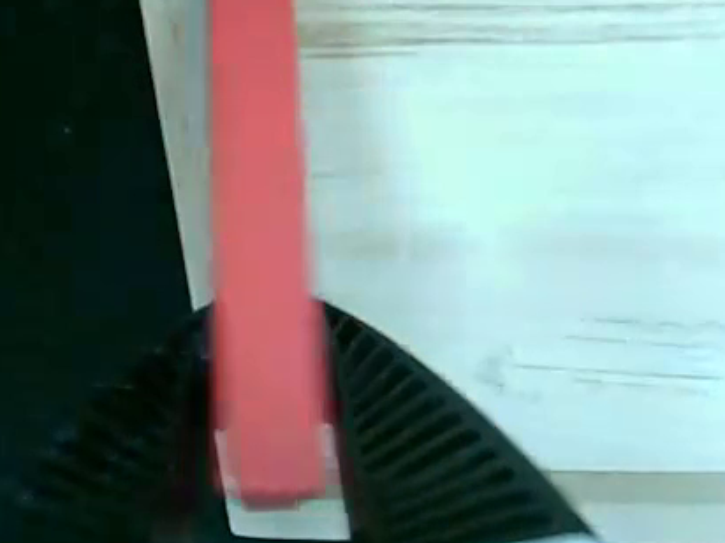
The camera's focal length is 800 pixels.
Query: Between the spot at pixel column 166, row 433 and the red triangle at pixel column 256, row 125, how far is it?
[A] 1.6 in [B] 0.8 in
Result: A
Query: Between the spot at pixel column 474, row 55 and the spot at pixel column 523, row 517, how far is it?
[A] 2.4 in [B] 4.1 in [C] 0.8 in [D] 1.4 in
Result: A
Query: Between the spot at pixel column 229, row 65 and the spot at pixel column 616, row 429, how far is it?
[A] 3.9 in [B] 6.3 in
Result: A
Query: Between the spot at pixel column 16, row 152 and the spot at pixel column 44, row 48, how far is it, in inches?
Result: 0.7 in
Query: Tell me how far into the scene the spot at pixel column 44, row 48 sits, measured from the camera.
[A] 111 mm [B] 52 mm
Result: A
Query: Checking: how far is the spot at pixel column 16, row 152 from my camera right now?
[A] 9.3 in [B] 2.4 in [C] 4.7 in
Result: C
